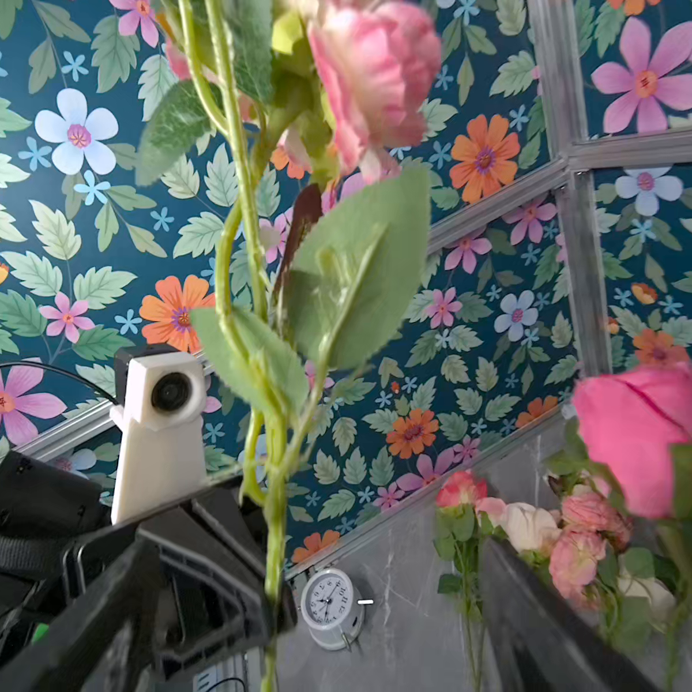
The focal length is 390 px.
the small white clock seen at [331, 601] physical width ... 0.084 metres
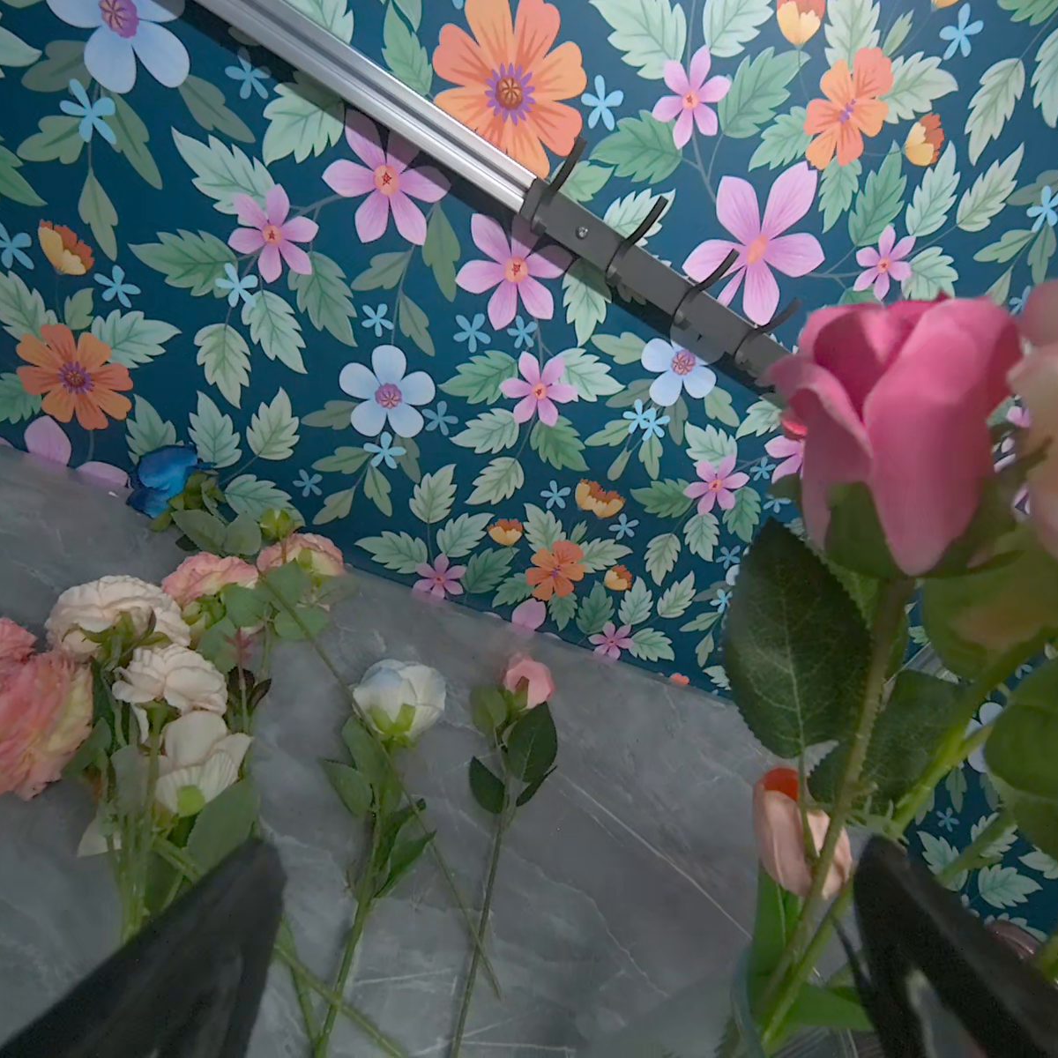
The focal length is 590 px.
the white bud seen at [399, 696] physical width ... 0.066 metres
